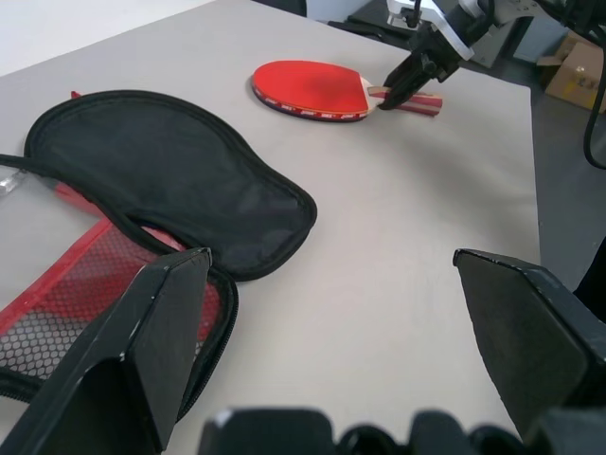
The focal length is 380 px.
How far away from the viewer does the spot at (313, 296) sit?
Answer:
0.274 meters
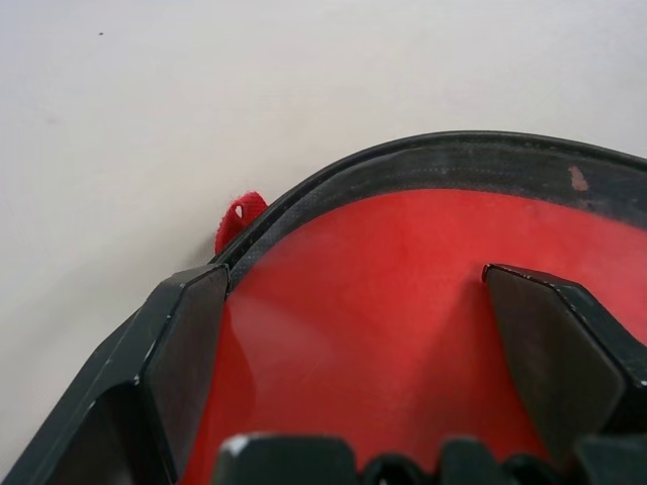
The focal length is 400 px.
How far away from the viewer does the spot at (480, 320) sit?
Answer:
0.102 meters
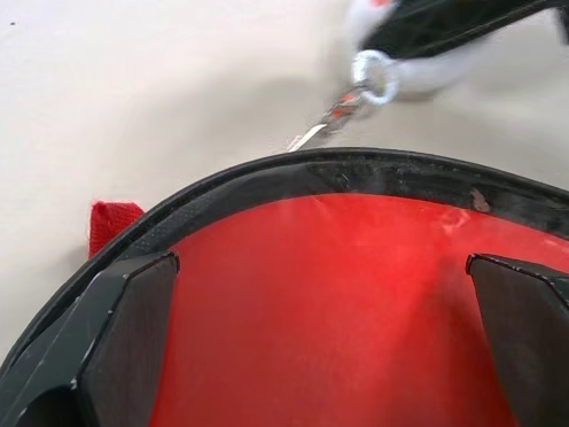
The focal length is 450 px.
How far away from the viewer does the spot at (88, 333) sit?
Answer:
0.063 meters
